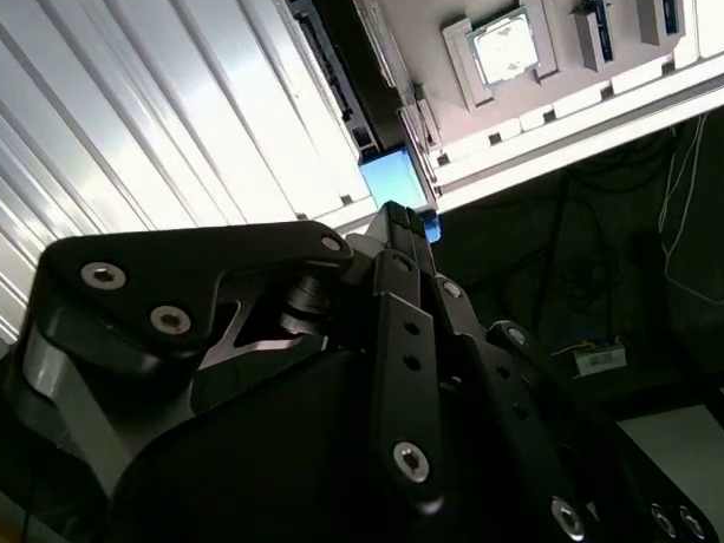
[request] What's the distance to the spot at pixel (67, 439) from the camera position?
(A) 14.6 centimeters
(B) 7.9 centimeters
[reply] (B) 7.9 centimeters
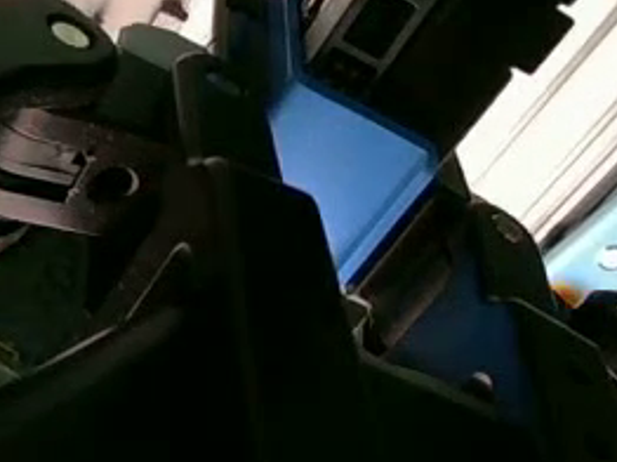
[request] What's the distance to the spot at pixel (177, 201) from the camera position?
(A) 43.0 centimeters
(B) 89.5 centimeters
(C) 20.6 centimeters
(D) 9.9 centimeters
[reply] (D) 9.9 centimeters
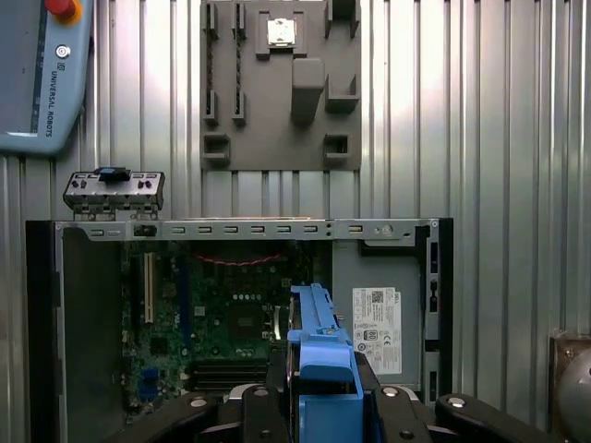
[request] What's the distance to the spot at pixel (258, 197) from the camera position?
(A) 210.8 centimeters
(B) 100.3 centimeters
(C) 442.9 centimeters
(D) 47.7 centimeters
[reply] (D) 47.7 centimeters
